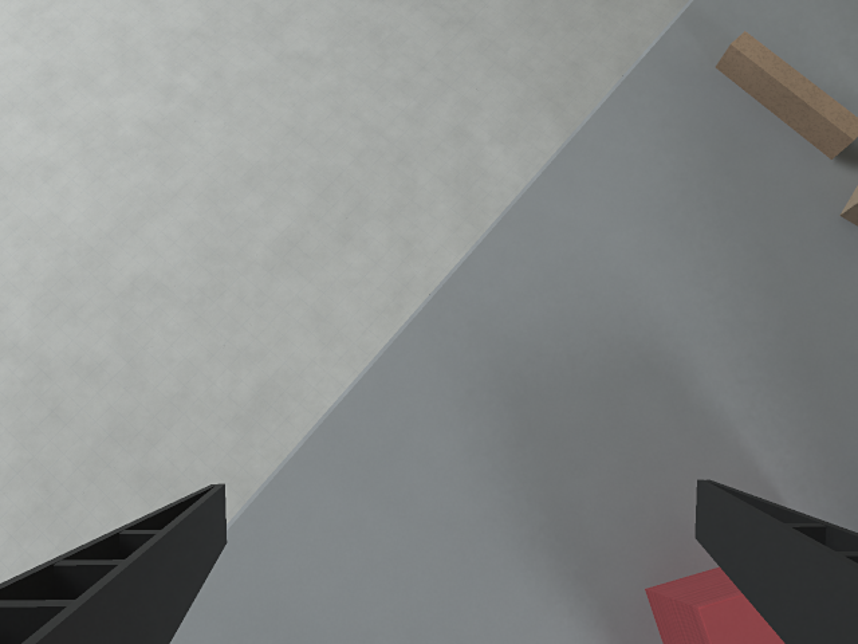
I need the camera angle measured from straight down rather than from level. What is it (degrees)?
17

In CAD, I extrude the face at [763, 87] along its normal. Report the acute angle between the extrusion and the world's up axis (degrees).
90

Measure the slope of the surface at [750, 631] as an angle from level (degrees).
0

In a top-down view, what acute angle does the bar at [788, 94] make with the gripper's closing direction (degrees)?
47

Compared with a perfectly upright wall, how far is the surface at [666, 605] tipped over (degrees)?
0

